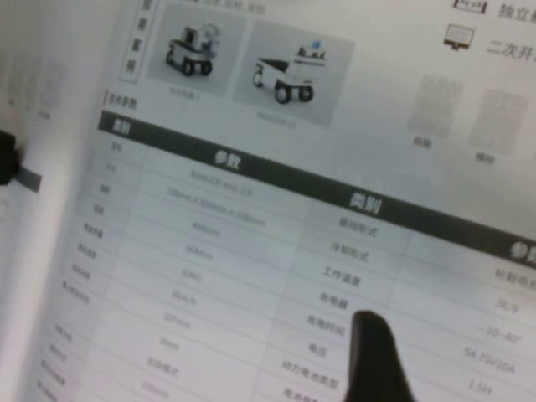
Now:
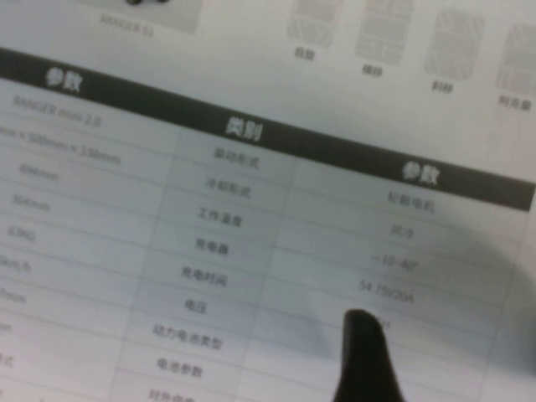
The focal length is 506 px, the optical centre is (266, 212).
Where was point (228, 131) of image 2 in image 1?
[351, 204]
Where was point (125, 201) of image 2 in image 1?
[266, 257]
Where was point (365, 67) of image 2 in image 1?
[478, 155]
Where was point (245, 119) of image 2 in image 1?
[367, 195]
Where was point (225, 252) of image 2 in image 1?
[344, 307]
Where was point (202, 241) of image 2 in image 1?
[325, 295]
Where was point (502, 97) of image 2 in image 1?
out of view
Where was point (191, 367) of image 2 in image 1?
[311, 399]
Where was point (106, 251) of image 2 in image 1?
[250, 295]
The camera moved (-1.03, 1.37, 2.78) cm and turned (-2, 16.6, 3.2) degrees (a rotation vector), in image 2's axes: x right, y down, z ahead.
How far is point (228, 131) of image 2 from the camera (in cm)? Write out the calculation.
In image 1: (351, 204)
Lens distortion: small
Without the rotation = (351, 204) rotated by (2, -16.6, -3.2) degrees = (202, 186)
Parallax in y = 186 - 131 = 55 px
Pixels from centre = 186 - 212 = -26 px
Depth = (focal length × move down - pixels from centre × move ahead) / parallax = (506 × 1.37 - (-26) × 2.78) / 55 = (693.22 - (-72.28)) / 55 = 765.5 / 55 = 13.9 cm
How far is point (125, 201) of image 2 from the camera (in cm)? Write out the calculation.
In image 1: (266, 257)
Lens distortion: small
Without the rotation = (266, 257) rotated by (2, -16.6, -3.2) degrees = (118, 245)
Parallax in y = 245 - 201 = 44 px
Pixels from centre = 245 - 212 = 33 px
Depth = (focal length × move down - pixels from centre × move ahead) / parallax = (506 × 1.37 - 33 × 2.78) / 44 = (693.22 - 91.74) / 44 = 601.48 / 44 = 13.7 cm
